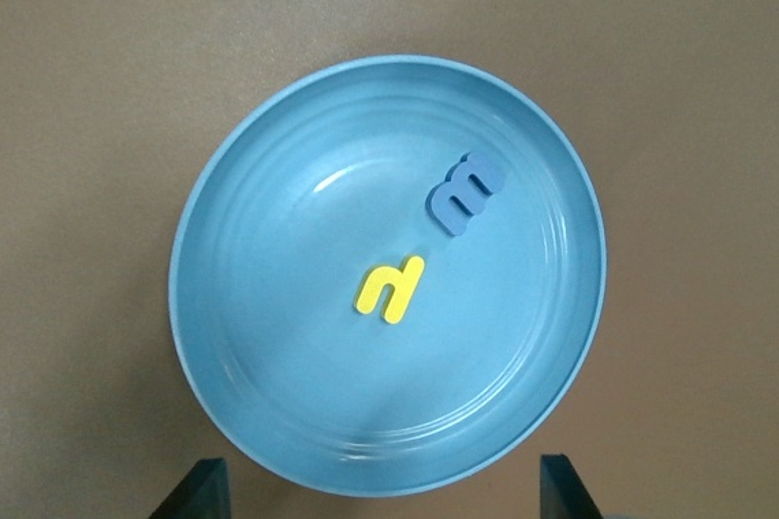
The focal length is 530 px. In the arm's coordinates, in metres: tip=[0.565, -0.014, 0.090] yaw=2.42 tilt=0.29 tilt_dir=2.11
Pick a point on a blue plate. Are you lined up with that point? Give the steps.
Blue plate: at (309, 351)
Spot straight below the gripper: (342, 361)
Error right in the image: about -0.015 m
Error up in the image: about 0.007 m
Image right, in the arm's axes = (cos(yaw), sin(yaw)) = (cos(2.42), sin(2.42)) = (-0.751, 0.661)
Image up, in the arm's axes = (-sin(yaw), cos(yaw)) = (-0.661, -0.751)
Move = error right * image right + error up * image up = -0.015 * (-0.751, 0.661) + 0.007 * (-0.661, -0.751) = (0.007, -0.015) m
Goal = tip + move = (0.565, -0.014) + (0.007, -0.015) = (0.572, -0.029) m
Length of the move = sqrt(0.007^2 + (-0.015)^2) = 0.017 m
Lined up (within 0.02 m)? 0.017 < 0.02, so yes
